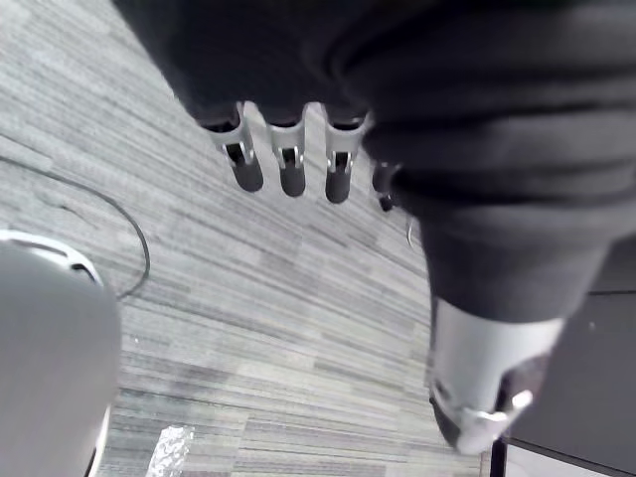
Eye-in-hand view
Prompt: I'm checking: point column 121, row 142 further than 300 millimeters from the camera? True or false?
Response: true

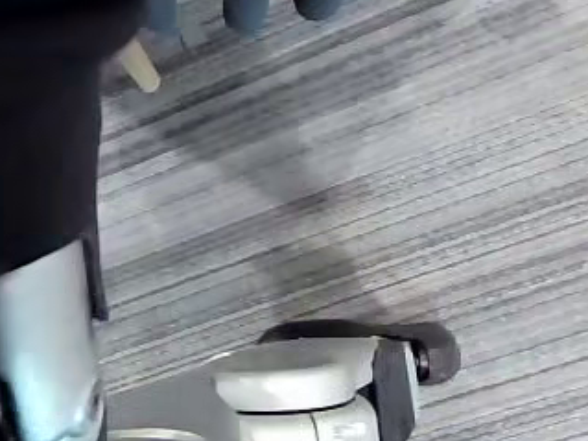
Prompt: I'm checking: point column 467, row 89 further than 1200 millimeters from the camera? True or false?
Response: false

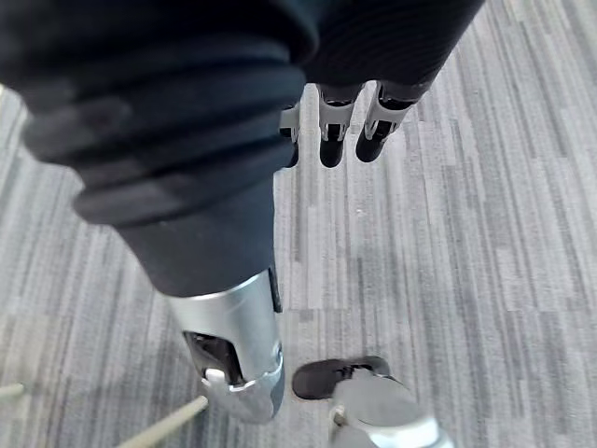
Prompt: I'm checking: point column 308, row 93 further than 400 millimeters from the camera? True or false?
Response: true

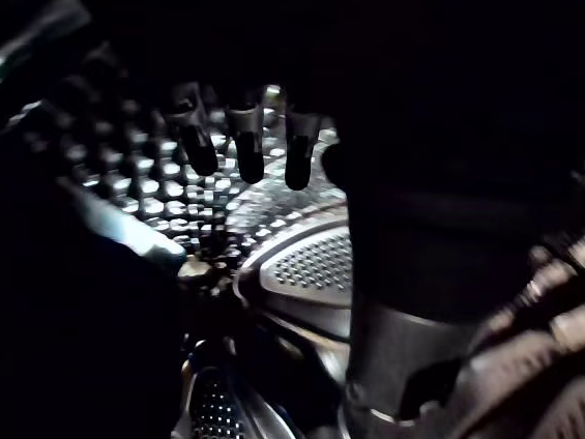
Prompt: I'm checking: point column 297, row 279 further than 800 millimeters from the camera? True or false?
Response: false

